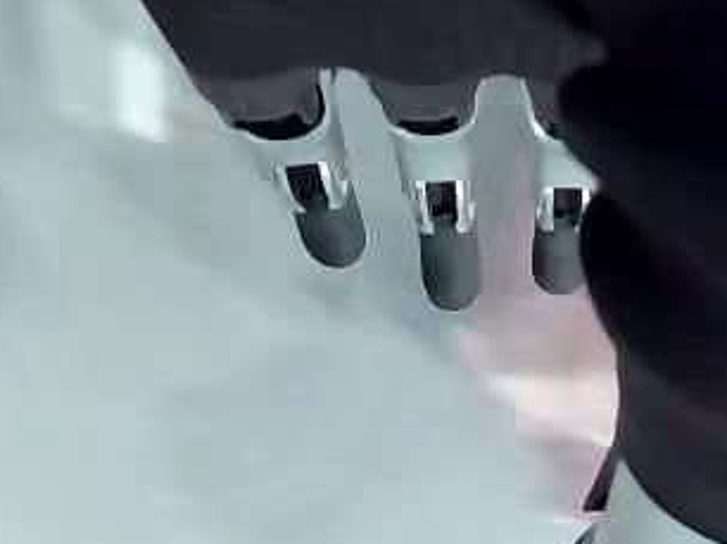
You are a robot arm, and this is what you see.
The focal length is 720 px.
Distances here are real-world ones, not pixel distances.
[INFO] point column 452, row 58 ↔ point column 678, row 528 distance: 3 inches
[INFO] camera depth of point column 219, row 86: 5 inches
[INFO] larger camera distance point column 680, row 530 or point column 659, row 407: Point column 680, row 530
[INFO] point column 452, row 58 camera range: 4 inches
[INFO] distance from camera to point column 283, row 22: 4 inches
[INFO] point column 678, row 528 distance to camera: 4 inches
